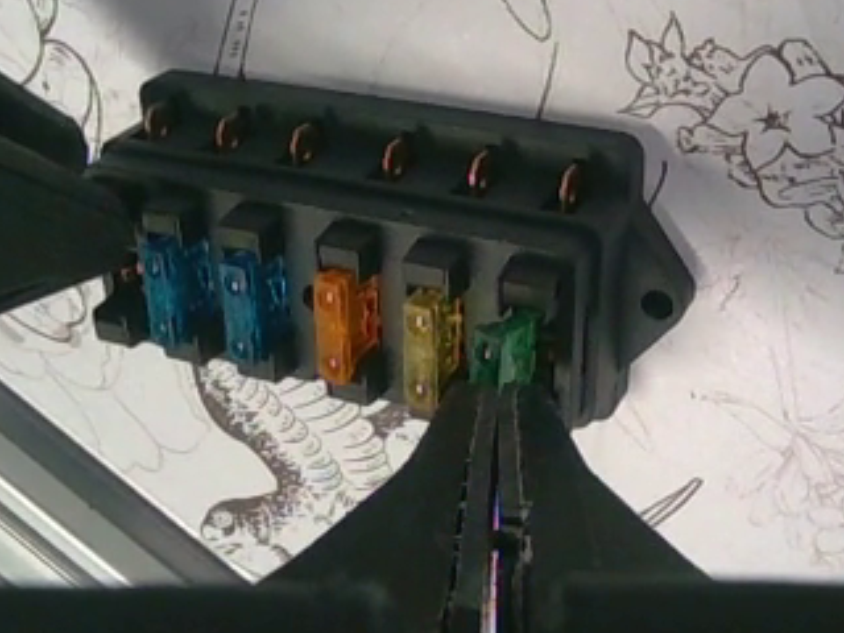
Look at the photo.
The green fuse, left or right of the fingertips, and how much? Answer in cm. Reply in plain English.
In the left-right direction, the green fuse is displaced from the claw by 0.5 centimeters to the right.

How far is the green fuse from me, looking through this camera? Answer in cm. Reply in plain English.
The green fuse appears at a camera distance of 15.2 centimeters.

